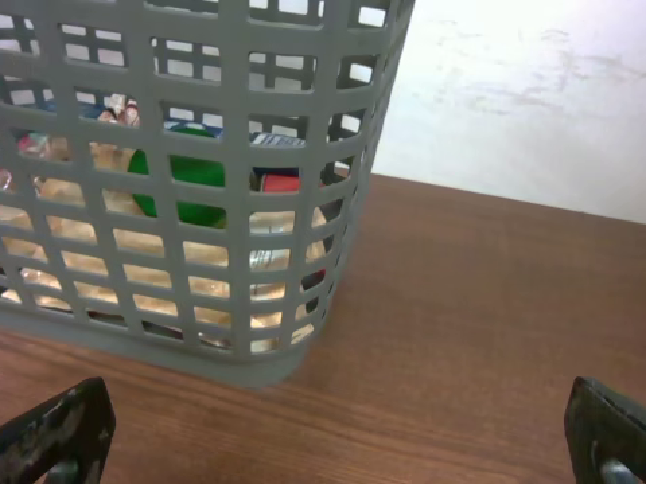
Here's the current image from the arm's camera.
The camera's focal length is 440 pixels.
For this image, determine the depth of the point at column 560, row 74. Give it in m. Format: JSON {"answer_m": 0.503}
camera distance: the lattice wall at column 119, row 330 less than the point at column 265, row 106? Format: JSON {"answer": false}
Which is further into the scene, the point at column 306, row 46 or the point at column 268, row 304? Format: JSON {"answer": "point at column 268, row 304"}
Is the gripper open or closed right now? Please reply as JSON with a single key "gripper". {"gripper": "open"}
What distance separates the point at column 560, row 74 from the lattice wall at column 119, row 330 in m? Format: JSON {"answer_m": 0.533}
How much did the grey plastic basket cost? I can't tell what the basket cost from this photo.
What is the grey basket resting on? The grey basket is resting on a brown wood-look surface.
